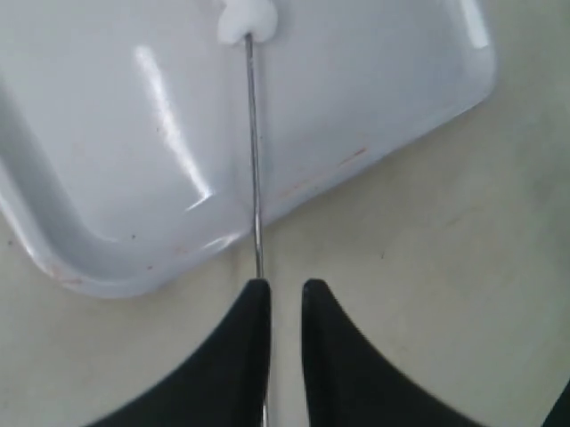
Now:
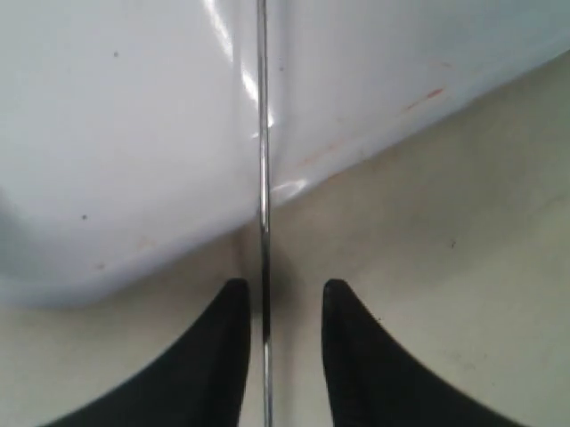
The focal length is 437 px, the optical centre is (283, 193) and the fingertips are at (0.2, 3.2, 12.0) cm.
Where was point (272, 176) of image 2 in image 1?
[261, 206]
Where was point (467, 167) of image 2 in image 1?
[388, 200]
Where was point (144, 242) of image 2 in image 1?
[178, 252]
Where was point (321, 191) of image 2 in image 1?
[293, 216]
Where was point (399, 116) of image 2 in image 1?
[340, 166]
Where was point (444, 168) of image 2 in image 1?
[373, 201]
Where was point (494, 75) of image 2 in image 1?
[398, 139]
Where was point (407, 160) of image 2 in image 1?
[348, 195]
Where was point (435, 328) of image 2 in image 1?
[374, 318]
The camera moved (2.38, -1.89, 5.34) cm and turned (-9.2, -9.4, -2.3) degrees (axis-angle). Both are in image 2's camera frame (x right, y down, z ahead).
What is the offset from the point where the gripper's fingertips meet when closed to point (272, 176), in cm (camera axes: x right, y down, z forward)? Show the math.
In image 1: (261, 206)
Lens distortion: small
Without the rotation = (261, 206) rotated by (9.2, 9.4, 2.3) degrees = (334, 136)
Parallax in x = 334 − 272 = 62 px
Pixels from centre = 334 − 283 = 51 px
Depth = (focal length × move right − pixels from centre × move ahead) / parallax = (437 × 2.38 − 51 × 5.34) / 62 = (1040.06 − 272.34) / 62 = 767.72 / 62 = 12.4 cm
Right of the camera = (x − centre x) × depth / focal length = (272 − 283) × 12.4 / 437 = -0.3 cm
Down from the camera = (y − centre y) × depth / focal length = (176 − 193) × 12.4 / 437 = -0.5 cm
Offset = (right, down, depth) − fingertips = (-0.3, -0.5, 12.4) − (0.2, 3.2, 12.0) = (-0.5, -3.7, 0.4) cm
Between the fingers? no
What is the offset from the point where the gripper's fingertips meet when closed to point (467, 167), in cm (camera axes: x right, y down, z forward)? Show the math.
In image 1: (388, 200)
Lens distortion: small
Without the rotation = (388, 200) rotated by (9.2, 9.4, 2.3) degrees = (470, 134)
Parallax in y = 134 − 167 = -33 px
Pixels from centre = 134 − 193 = -59 px
Depth = (focal length × move down − pixels from centre × move ahead) / parallax = (437 × (-1.89) − (-59) × 5.34) / (-33) = (-825.93 − (-315.06)) / (-33) = -510.87 / (-33) = 15.5 cm
Right of the camera = (x − centre x) × depth / focal length = (467 − 283) × 15.5 / 437 = 6.5 cm
Down from the camera = (y − centre y) × depth / focal length = (167 − 193) × 15.5 / 437 = -0.9 cm
Offset = (right, down, depth) − fingertips = (6.5, -0.9, 15.5) − (0.2, 3.2, 12.0) = (6.3, -4.1, 3.5) cm
Between the fingers? no
